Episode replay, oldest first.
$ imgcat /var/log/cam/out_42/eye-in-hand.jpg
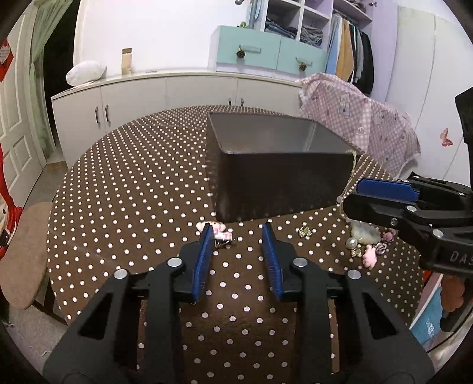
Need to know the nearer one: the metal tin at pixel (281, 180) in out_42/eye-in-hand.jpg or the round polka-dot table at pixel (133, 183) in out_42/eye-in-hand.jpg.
the metal tin
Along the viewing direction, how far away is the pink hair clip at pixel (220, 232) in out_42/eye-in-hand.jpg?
about 0.134 meters
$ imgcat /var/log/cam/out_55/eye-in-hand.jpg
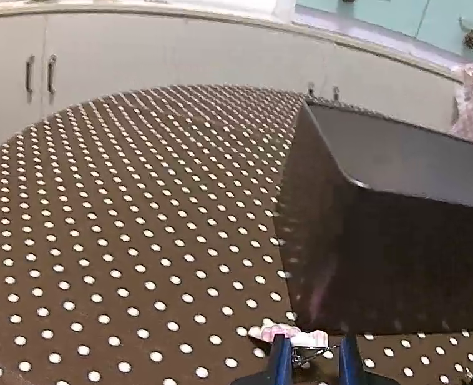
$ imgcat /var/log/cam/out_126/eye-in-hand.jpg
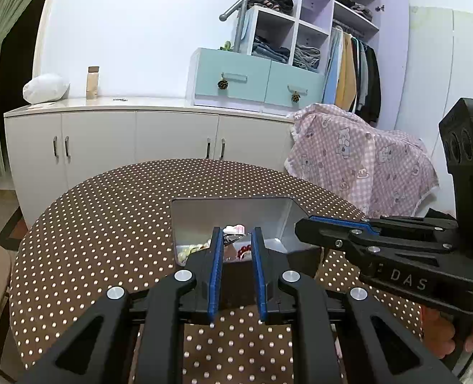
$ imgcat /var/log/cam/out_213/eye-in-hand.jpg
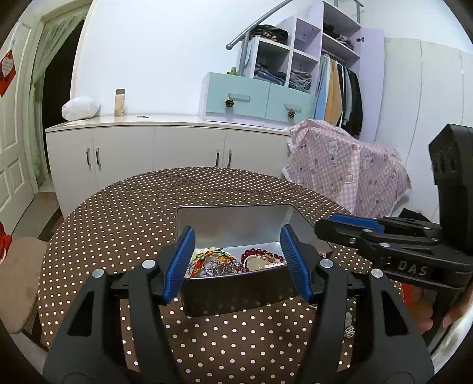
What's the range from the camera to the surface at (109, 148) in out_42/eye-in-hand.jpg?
about 0.228 meters
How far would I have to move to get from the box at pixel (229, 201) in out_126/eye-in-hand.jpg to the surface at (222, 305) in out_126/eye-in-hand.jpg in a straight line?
about 0.107 meters
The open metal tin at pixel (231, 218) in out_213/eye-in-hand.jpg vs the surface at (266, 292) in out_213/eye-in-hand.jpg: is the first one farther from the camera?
yep
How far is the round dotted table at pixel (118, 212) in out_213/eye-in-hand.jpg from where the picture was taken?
about 0.245 meters
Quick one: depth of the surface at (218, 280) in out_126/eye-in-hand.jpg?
about 0.083 meters
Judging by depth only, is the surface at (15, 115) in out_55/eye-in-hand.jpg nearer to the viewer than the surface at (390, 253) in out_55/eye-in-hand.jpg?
nope
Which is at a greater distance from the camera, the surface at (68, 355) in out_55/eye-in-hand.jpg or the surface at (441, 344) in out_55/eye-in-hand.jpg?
the surface at (441, 344) in out_55/eye-in-hand.jpg
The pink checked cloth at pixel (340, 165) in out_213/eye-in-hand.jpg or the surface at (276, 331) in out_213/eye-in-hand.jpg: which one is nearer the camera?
the surface at (276, 331) in out_213/eye-in-hand.jpg
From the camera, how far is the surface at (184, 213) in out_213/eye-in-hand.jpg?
about 0.185 meters
